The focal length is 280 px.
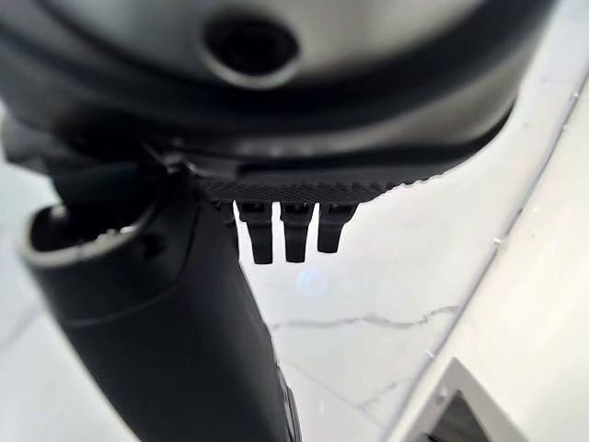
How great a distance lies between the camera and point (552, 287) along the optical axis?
270mm

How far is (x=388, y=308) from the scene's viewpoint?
20.18 inches

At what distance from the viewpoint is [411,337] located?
50.2cm

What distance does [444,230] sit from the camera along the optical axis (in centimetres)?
47.4

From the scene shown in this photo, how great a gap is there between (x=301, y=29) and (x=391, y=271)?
0.508m

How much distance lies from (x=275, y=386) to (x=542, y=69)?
59.7 cm

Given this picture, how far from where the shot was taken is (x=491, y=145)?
44.6 cm

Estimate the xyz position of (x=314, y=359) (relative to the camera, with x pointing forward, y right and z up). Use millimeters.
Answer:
(567, 45, -261)

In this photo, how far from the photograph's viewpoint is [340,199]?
0.085 meters

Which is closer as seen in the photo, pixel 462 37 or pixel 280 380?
pixel 462 37

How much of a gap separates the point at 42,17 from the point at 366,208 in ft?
1.687

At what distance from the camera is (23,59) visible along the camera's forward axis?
39 mm

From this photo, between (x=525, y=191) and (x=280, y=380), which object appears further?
(x=525, y=191)

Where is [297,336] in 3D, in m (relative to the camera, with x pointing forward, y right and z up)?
(0.576, 0.011, -0.217)

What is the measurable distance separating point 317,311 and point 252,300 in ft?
1.692

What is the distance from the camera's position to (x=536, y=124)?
0.425m

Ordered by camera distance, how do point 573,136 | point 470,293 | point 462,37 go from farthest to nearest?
point 470,293
point 573,136
point 462,37

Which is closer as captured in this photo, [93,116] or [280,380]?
[93,116]

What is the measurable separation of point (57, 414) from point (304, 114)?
2.167 feet

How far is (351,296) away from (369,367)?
0.138 metres

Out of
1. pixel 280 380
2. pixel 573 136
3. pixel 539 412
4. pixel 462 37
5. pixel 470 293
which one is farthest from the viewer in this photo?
pixel 470 293

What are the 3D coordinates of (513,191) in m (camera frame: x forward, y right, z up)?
(0.436, 0.347, 0.064)

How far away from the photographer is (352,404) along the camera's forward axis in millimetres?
528
